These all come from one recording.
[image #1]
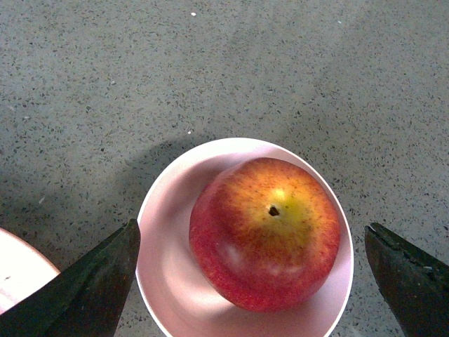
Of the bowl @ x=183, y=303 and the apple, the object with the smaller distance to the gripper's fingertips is the apple.
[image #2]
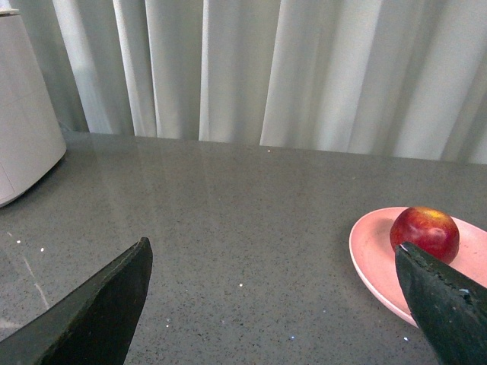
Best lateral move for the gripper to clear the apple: left.
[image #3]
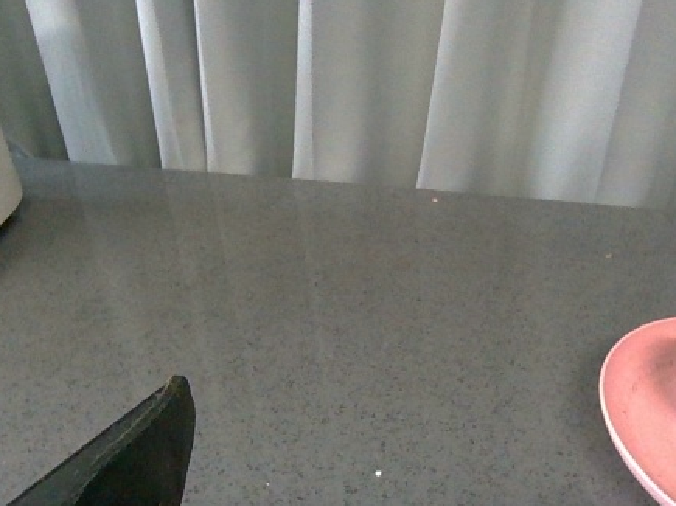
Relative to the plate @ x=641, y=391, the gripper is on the left.
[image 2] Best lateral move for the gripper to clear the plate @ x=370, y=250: left.
